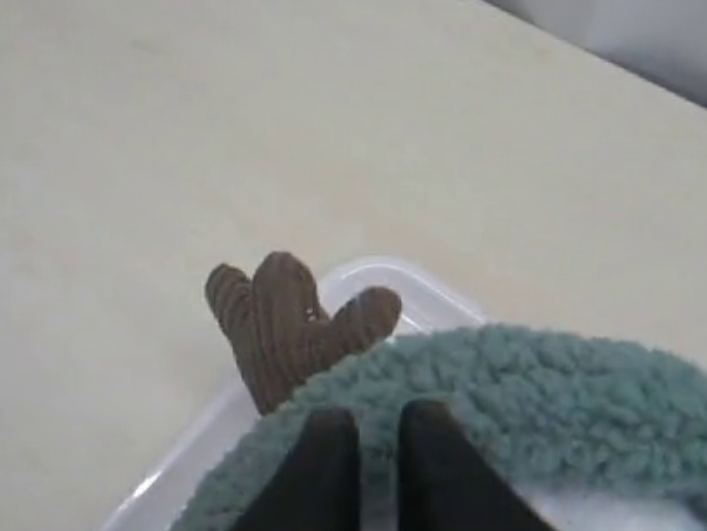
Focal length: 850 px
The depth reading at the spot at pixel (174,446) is 33.6 cm.
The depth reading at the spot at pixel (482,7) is 44.4 cm.
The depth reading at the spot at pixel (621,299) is 36.3 cm.
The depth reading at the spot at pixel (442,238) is 37.9 cm.
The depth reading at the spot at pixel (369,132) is 40.8 cm.
